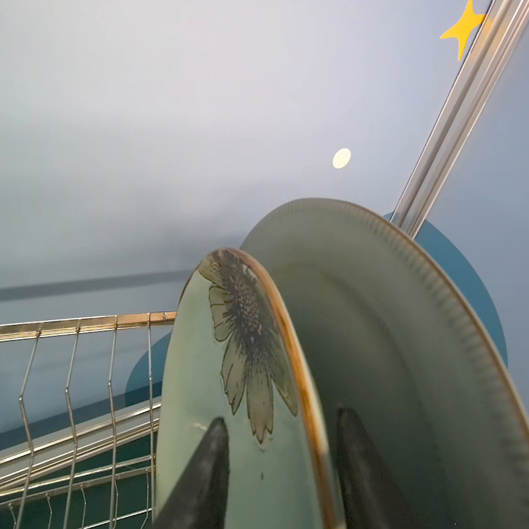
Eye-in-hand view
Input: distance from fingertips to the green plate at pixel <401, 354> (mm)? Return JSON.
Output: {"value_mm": 46}
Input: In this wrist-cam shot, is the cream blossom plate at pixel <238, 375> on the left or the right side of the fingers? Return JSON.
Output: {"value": "left"}
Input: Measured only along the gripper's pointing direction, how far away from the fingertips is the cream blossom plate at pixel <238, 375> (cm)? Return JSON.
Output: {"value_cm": 4.9}
